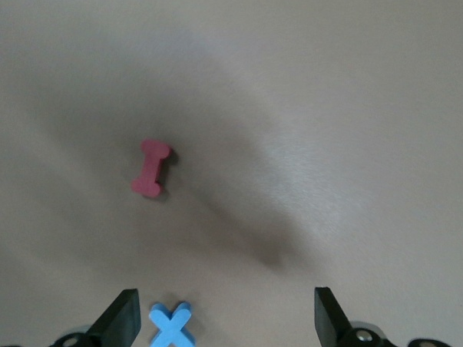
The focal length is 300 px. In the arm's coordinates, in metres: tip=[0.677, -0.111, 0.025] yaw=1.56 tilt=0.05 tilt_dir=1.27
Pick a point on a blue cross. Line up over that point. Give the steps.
Blue cross: at (173, 330)
Spot straight below the gripper: (228, 269)
Error right in the picture ~ -0.036 m
Error up in the picture ~ -0.034 m
Picture right, in the arm's axes = (cos(yaw), sin(yaw)) = (cos(1.56), sin(1.56)) = (0.011, 1.000)
Picture up, in the arm's axes = (-sin(yaw), cos(yaw)) = (-1.000, 0.011)
Move = error right * picture right + error up * picture up = -0.036 * (0.011, 1.000) + (-0.034) * (-1.000, 0.011) = (0.034, -0.036) m
Goal = tip + move = (0.677, -0.111) + (0.034, -0.036) = (0.711, -0.147) m
Length of the move = sqrt(0.034**2 + (-0.036)**2) = 0.050 m
Lined up already (within 0.02 m)? 0.050 >= 0.02, so no
